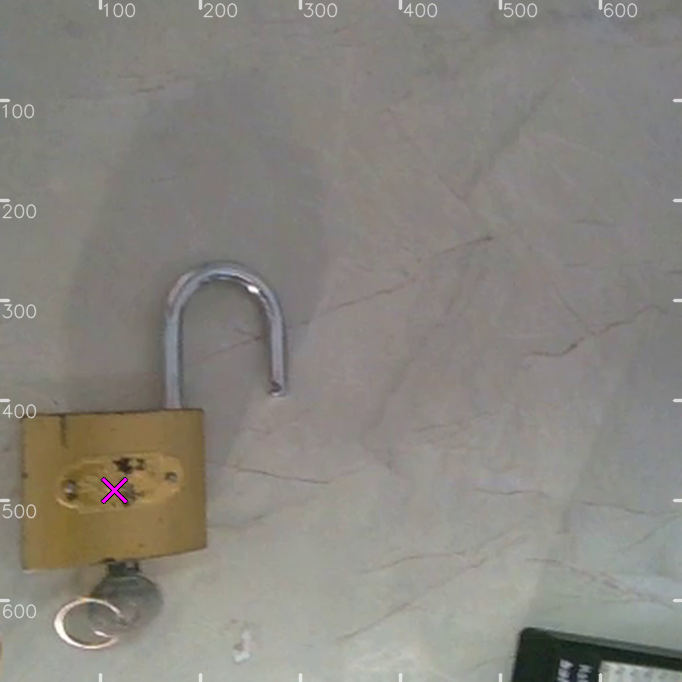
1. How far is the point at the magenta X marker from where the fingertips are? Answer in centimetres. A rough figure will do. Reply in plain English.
Roughly 11 cm.
